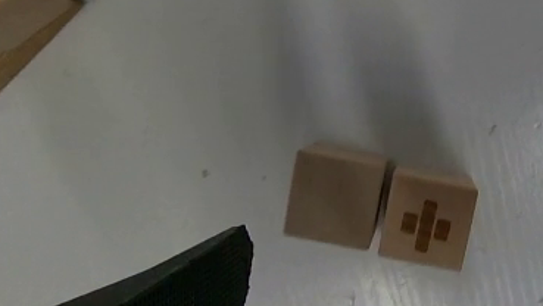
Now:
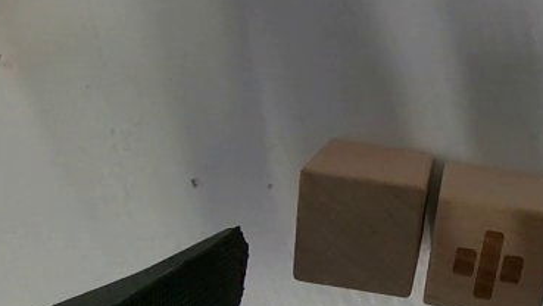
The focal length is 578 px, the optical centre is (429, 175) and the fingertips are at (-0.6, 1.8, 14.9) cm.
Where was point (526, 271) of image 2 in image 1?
[452, 231]
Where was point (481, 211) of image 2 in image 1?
[422, 185]
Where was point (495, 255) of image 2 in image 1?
[430, 218]
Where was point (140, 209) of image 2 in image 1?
[159, 194]
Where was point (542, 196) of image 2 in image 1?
[464, 179]
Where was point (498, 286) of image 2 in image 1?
[432, 242]
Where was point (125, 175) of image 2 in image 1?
[150, 166]
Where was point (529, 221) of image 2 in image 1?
[455, 193]
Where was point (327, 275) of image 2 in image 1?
[309, 231]
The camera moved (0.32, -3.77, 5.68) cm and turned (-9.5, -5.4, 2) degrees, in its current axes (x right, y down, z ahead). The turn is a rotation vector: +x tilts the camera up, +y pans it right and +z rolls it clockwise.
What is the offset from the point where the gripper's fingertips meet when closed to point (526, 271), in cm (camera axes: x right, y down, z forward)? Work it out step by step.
Same point in image 1: (452, 231)
Lens distortion: small
Corrected for the turn = (452, 231) rotated by (9.5, 5.4, -2) degrees = (507, 133)
Parallax in y = 133 - 271 = -138 px
Pixels from centre = 133 - 175 = -42 px
Depth = (focal length × move down - pixels from centre × move ahead) / parallax = (578 × (-3.77) - (-42) × 5.68) / (-138) = (-2179.06 - (-238.56)) / (-138) = -1940.5 / (-138) = 14.1 cm
Right of the camera = (x - centre x) × depth / focal length = (526 - 429) × 14.1 / 578 = 2.4 cm
Down from the camera = (y - centre y) × depth / focal length = (271 - 175) × 14.1 / 578 = 2.3 cm
From the fingertips = (right, down, depth) - fingertips = (2.4, 2.3, 14.1) - (-0.6, 1.8, 14.9) = (3.0, 0.5, -0.8) cm
Between the fingers? maybe
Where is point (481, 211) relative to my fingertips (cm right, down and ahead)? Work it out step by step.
Same point in image 1: (422, 185)
Lens distortion: small
Corrected for the turn = (422, 185) rotated by (9.5, 5.4, -2) degrees = (476, 88)
Parallax in y = 88 - 211 = -123 px
Pixels from centre = 88 - 175 = -87 px
Depth = (focal length × move down - pixels from centre × move ahead) / parallax = (578 × (-3.77) - (-87) × 5.68) / (-123) = (-2179.06 - (-494.16)) / (-123) = -1684.9 / (-123) = 13.7 cm
Right of the camera = (x - centre x) × depth / focal length = (481 - 429) × 13.7 / 578 = 1.2 cm
Down from the camera = (y - centre y) × depth / focal length = (211 - 175) × 13.7 / 578 = 0.9 cm
From the fingertips = (right, down, depth) - fingertips = (1.2, 0.9, 13.7) - (-0.6, 1.8, 14.9) = (1.8, -0.9, -1.2) cm
Between the fingers? maybe
